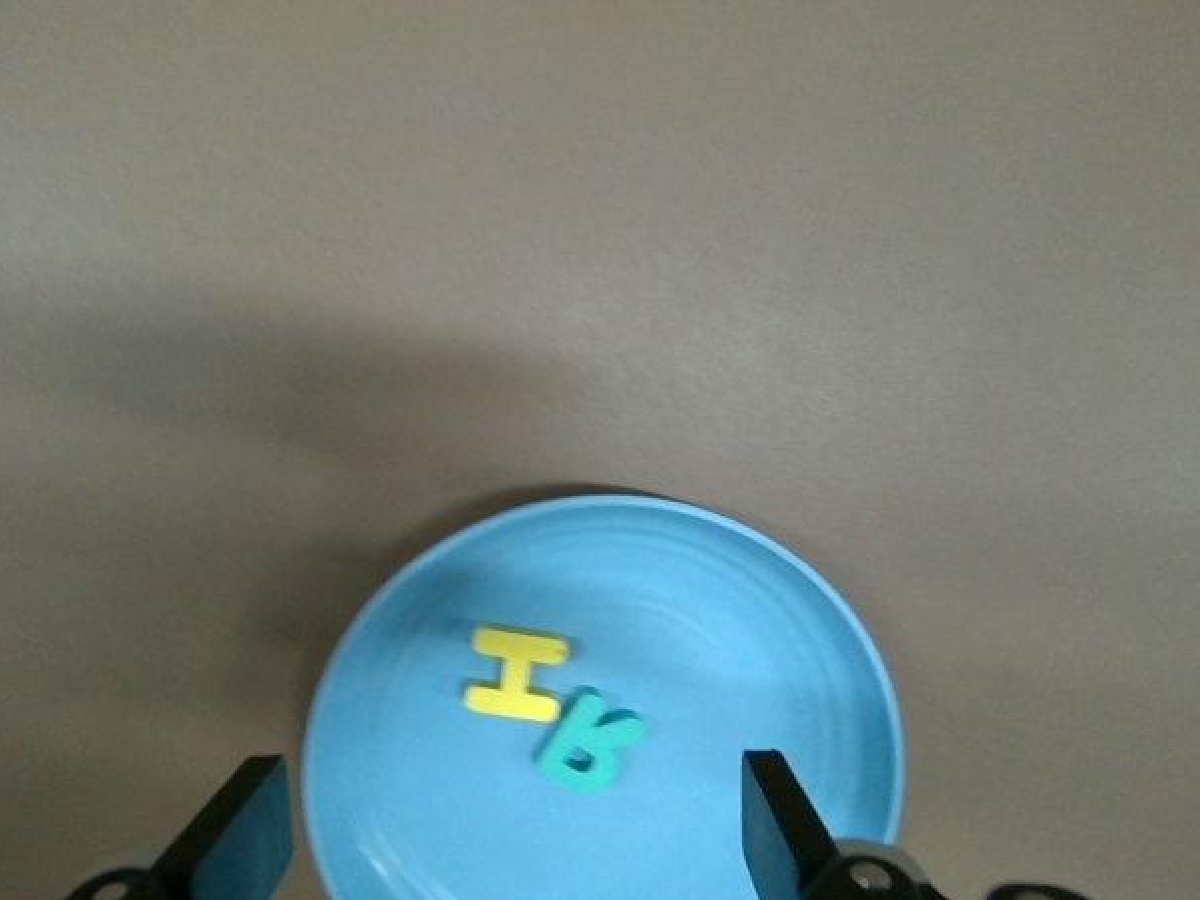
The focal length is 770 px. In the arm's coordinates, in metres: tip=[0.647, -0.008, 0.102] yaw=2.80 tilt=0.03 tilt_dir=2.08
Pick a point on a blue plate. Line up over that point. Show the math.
Blue plate: pixel (454, 847)
Spot straight below the gripper: (526, 617)
Offset right in the picture ~ -0.026 m
Offset up in the picture ~ -0.084 m
Picture right, in the arm's axes = (cos(yaw), sin(yaw)) = (cos(2.80), sin(2.80)) = (-0.942, 0.335)
Picture up, in the arm's axes = (-sin(yaw), cos(yaw)) = (-0.335, -0.942)
Move = offset right * picture right + offset up * picture up = -0.026 * (-0.942, 0.335) + (-0.084) * (-0.335, -0.942) = (0.053, 0.070) m
New position = tip + move = (0.647, -0.008) + (0.053, 0.070) = (0.700, 0.062) m
Length of the move = sqrt(0.053**2 + 0.070**2) = 0.088 m
Lined up before moving (within 0.02 m)? 0.088 >= 0.02, so no
